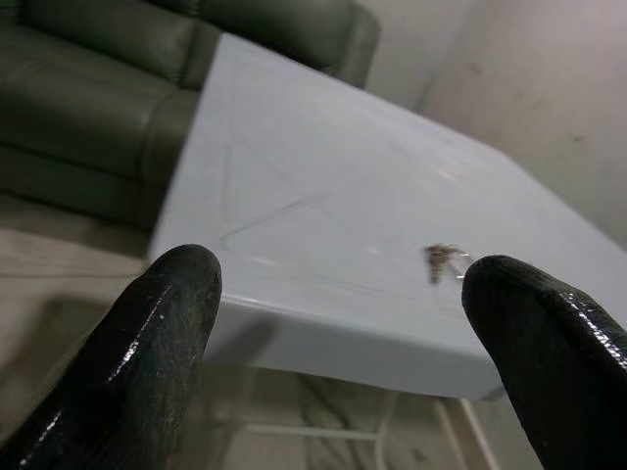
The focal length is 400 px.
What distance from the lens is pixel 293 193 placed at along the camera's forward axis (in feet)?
0.975

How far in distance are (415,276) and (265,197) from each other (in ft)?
0.379

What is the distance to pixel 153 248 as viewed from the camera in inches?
7.07

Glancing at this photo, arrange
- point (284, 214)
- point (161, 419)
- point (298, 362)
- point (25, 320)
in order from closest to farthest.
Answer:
point (161, 419) → point (298, 362) → point (284, 214) → point (25, 320)

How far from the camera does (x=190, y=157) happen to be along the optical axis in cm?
26.9

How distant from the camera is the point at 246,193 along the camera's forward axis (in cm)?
26.4

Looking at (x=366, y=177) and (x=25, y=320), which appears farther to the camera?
(x=25, y=320)

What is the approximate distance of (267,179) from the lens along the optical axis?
298 millimetres

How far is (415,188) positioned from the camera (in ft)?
1.472

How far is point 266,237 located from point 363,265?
2.57 inches

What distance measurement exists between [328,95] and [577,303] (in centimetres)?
66.7

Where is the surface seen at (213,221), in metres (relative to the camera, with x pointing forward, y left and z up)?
(0.217, 0.059, 0.006)

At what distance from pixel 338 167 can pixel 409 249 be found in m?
0.132

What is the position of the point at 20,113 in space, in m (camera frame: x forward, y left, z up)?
(0.921, 0.708, 0.280)

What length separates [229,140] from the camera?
0.331m

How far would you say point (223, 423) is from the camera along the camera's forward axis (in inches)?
34.96

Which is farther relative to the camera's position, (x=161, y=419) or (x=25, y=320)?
(x=25, y=320)

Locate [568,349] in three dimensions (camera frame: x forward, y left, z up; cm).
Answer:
(6.6, -4.1, -2.0)

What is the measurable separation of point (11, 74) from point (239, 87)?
75.7cm

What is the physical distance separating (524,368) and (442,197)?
1.334 feet

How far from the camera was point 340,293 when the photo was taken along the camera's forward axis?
0.214 metres

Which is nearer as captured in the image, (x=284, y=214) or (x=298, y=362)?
(x=298, y=362)

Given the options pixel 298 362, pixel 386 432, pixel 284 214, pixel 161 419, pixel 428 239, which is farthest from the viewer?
pixel 386 432
